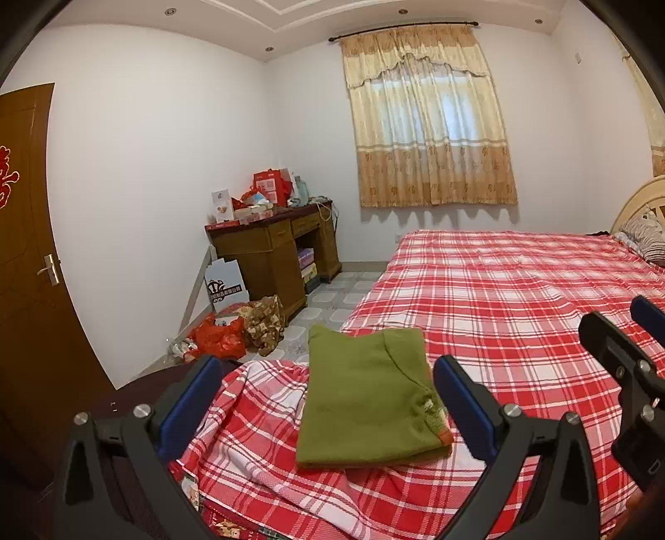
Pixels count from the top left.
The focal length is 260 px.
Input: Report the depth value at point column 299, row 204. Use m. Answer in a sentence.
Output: The distance between the lens and point column 299, row 204 is 2.200 m.
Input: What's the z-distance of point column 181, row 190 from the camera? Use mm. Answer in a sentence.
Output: From the lens, point column 181, row 190 is about 1475 mm away.
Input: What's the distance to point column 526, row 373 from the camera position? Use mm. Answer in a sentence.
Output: Measured from the camera, point column 526, row 373 is 325 mm away.
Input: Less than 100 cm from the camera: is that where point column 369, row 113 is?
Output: no
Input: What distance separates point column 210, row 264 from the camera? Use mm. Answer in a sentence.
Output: From the viewpoint of this photo, point column 210, row 264 is 1762 mm away.
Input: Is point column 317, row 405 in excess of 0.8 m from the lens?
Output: no
